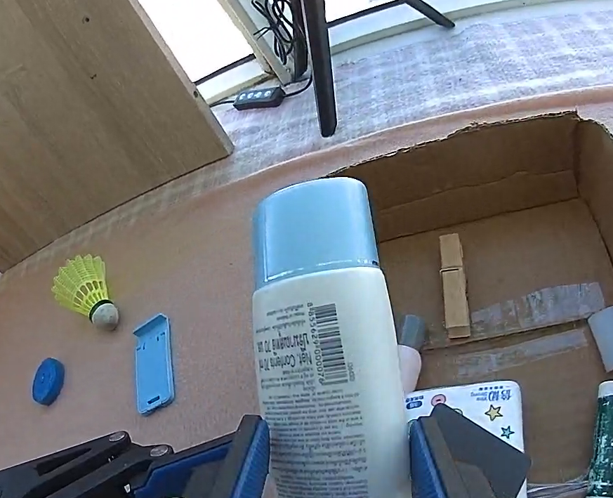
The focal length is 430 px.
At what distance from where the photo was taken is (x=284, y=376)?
119mm

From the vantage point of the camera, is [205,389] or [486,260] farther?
[205,389]

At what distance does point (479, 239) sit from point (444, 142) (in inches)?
2.50

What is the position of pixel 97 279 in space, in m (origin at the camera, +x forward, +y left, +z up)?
(0.388, 0.205, -0.023)

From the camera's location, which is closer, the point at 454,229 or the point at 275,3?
the point at 454,229

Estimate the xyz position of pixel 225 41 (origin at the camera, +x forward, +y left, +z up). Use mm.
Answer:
(494, 103, 263)

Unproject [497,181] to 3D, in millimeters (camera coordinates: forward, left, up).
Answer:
(230, -108, 42)

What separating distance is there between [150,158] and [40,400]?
0.928ft

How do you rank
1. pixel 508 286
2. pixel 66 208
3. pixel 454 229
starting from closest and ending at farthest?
1. pixel 508 286
2. pixel 454 229
3. pixel 66 208

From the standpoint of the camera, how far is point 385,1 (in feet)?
1.461

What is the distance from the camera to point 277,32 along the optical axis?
412 mm

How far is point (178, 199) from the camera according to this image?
1.459 ft

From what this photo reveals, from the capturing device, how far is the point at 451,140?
21.5 centimetres

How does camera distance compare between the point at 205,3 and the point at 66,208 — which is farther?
the point at 66,208

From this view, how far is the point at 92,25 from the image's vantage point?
346mm

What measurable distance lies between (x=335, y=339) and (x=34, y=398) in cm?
41.3

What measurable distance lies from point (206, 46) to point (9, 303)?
48.5 cm

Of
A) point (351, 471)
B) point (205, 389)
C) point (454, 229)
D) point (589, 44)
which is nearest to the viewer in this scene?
point (351, 471)

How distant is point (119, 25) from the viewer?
13.61 inches

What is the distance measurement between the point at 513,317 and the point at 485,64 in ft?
0.840

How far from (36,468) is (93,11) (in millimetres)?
390

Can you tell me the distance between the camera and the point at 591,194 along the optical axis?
206 mm

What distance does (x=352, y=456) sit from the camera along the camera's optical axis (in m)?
0.105
